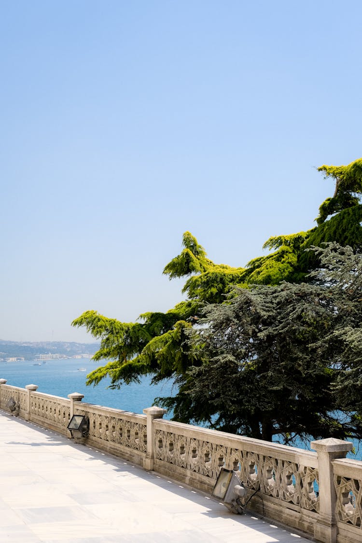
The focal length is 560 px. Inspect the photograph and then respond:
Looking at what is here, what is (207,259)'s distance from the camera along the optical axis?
24094 millimetres

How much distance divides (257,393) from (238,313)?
2105 mm

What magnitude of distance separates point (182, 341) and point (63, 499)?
10.1m

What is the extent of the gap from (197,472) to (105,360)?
551 inches

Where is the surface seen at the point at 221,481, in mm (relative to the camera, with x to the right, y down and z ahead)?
(574, 2961, 7910)

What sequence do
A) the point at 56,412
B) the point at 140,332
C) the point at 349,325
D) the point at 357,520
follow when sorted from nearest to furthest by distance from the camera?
1. the point at 357,520
2. the point at 349,325
3. the point at 56,412
4. the point at 140,332

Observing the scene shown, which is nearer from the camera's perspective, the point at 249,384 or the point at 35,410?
the point at 249,384

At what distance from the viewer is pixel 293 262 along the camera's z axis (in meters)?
18.4

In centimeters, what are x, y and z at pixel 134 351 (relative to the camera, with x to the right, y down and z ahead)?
(-177, 306, 2161)

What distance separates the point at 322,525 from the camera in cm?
648

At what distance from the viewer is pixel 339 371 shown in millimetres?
13234

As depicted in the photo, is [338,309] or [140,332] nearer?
[338,309]

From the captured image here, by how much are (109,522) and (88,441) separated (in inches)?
265

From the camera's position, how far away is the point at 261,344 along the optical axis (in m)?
14.8

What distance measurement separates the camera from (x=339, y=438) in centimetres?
1586

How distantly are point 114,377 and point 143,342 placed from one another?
5.53 ft

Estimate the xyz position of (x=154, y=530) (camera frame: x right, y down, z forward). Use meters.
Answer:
(-0.32, 3.14, 6.80)

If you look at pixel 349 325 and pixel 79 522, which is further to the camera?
pixel 349 325

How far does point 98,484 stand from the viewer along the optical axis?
365 inches

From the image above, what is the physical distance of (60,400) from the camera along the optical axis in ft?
52.8

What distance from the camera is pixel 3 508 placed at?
25.3 feet

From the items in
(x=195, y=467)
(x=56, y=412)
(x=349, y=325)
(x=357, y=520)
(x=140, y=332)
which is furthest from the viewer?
(x=140, y=332)

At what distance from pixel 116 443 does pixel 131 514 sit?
4899mm
